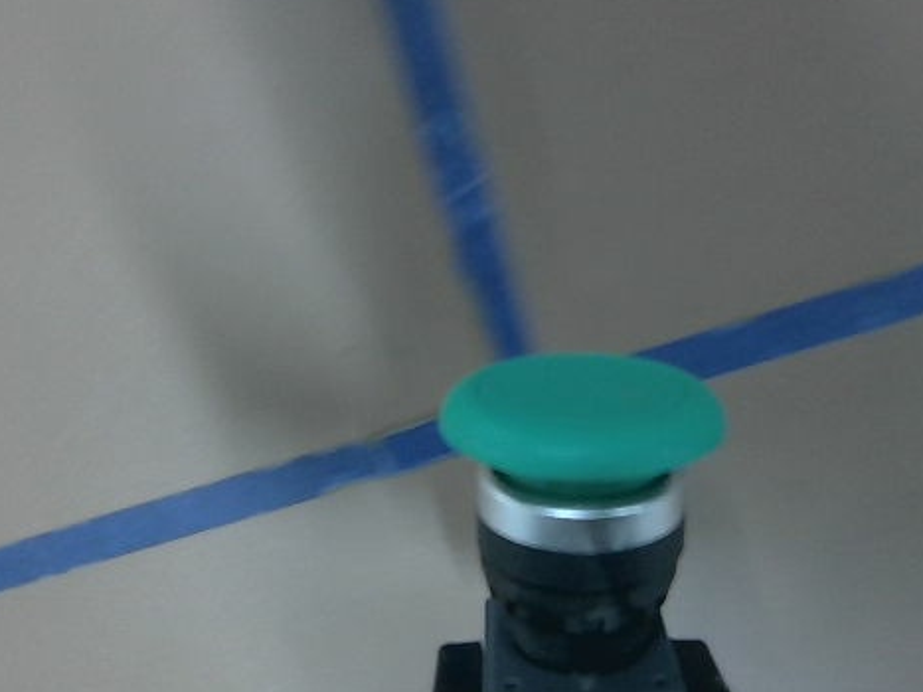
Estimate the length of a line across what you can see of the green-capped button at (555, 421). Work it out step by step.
Actual size ~ 4.5 cm
Opposite edges: (439, 421), (726, 421)
Apparent size = 726 - 439 = 287 px
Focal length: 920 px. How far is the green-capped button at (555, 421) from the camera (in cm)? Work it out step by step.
Depth = focal length * actual size / apparent size = 920 * 4.5 / 287 = 14.4 cm
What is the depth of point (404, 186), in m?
0.189
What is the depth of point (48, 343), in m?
0.200
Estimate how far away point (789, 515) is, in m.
0.204
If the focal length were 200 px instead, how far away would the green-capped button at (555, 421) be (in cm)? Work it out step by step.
Depth = focal length * actual size / apparent size = 200 * 4.5 / 287 = 3.1 cm
